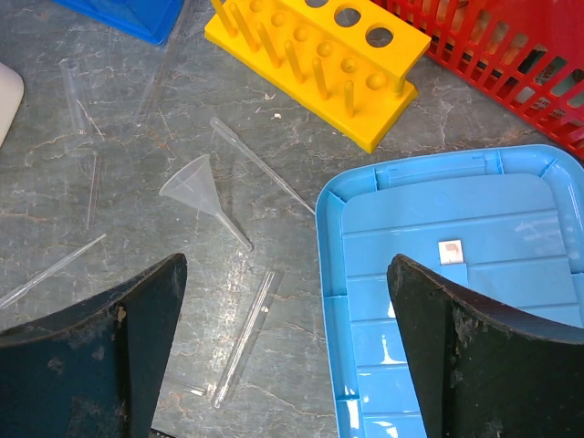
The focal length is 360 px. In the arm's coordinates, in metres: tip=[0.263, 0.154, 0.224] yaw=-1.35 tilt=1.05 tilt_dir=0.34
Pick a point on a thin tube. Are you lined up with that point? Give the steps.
Thin tube: pixel (217, 125)
Spot straight below the gripper: (330, 269)
Error right in the image ≈ -0.119 m
Error up in the image ≈ 0.158 m
Image right, in the arm's axes = (cos(yaw), sin(yaw)) = (cos(-1.35), sin(-1.35)) = (0.219, -0.976)
Image up, in the arm's axes = (-sin(yaw), cos(yaw)) = (0.976, 0.219)
Move = error right × image right + error up × image up = -0.119 × (0.219, -0.976) + 0.158 × (0.976, 0.219) = (0.128, 0.151) m
New position = tip + move = (0.263, 0.154) + (0.128, 0.151) = (0.391, 0.305) m
Length of the move = √(0.128² + 0.151²) = 0.198 m
Lined up (within 0.02 m)? 0.198 ≥ 0.02, so no
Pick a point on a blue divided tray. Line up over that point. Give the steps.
Blue divided tray: pixel (512, 201)
Spot straight below the gripper: (330, 269)
Error right in the image ≈ 0.167 m
Error up in the image ≈ 0.059 m
Image right, in the arm's axes = (cos(yaw), sin(yaw)) = (cos(-1.35), sin(-1.35)) = (0.219, -0.976)
Image up, in the arm's axes = (-sin(yaw), cos(yaw)) = (0.976, 0.219)
Move = error right × image right + error up × image up = 0.167 × (0.219, -0.976) + 0.059 × (0.976, 0.219) = (0.094, -0.150) m
New position = tip + move = (0.263, 0.154) + (0.094, -0.150) = (0.357, 0.004) m
Length of the move = √(0.094² + (-0.150)²) = 0.177 m
Lined up before the move (within 0.02 m)? 0.177 ≥ 0.02, so no
